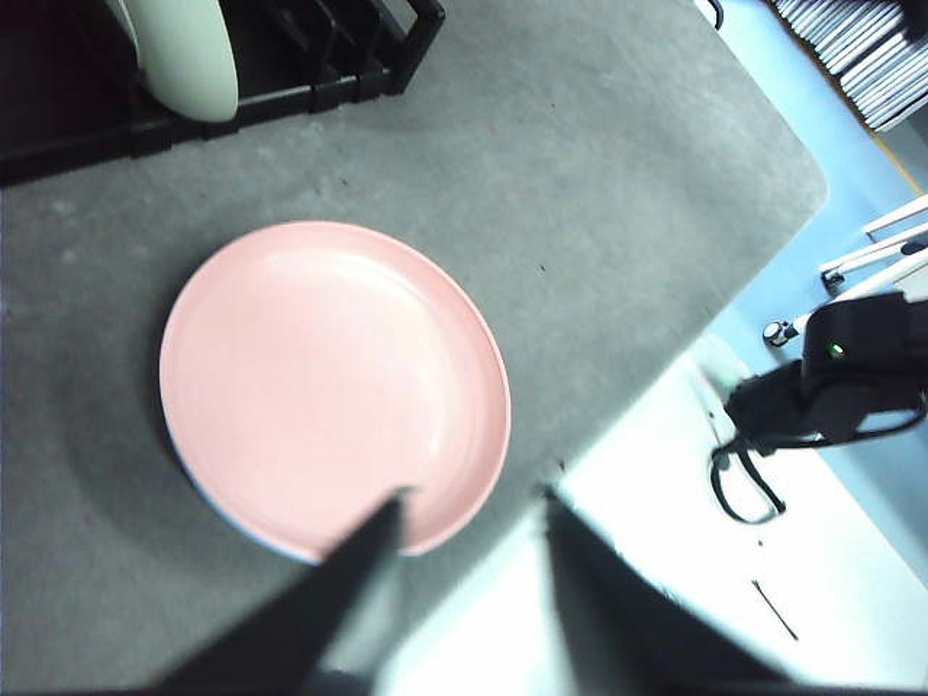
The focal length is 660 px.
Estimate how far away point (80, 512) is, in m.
0.308
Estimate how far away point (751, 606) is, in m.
0.485
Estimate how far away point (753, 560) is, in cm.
50.5
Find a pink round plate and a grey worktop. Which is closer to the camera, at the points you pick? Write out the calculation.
Pink round plate: pixel (335, 383), depth ≈ 39.0 cm
Grey worktop: pixel (609, 218), depth ≈ 59.6 cm
Compare the depths: 39.0 < 59.6
Answer: pink round plate
